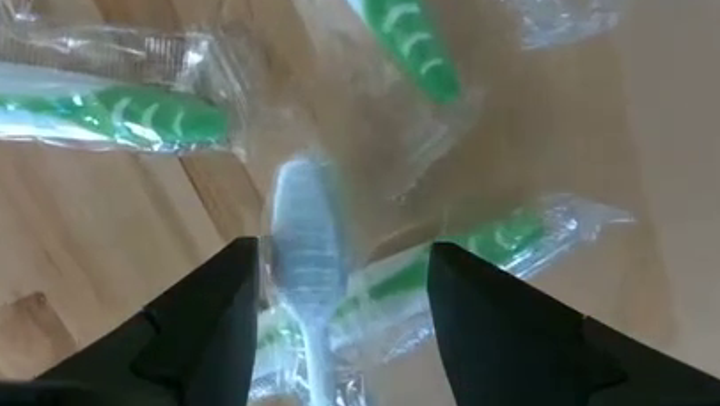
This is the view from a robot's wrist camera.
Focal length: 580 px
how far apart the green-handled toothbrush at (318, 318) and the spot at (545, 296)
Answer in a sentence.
The green-handled toothbrush at (318, 318) and the spot at (545, 296) are 0.052 metres apart.
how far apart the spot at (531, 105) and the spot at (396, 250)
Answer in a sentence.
The spot at (531, 105) and the spot at (396, 250) are 0.040 metres apart.
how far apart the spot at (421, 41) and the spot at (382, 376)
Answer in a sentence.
The spot at (421, 41) and the spot at (382, 376) are 0.077 metres apart.
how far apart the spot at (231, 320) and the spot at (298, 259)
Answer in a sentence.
The spot at (231, 320) and the spot at (298, 259) are 0.040 metres apart.
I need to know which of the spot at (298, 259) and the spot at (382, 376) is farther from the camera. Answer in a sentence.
Comparing how far the spot at (298, 259) and the spot at (382, 376) are from the camera, the farther is the spot at (382, 376).
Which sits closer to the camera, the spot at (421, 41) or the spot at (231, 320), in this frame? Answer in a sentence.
Of the two, the spot at (421, 41) and the spot at (231, 320), the one nearest the camera is the spot at (231, 320).
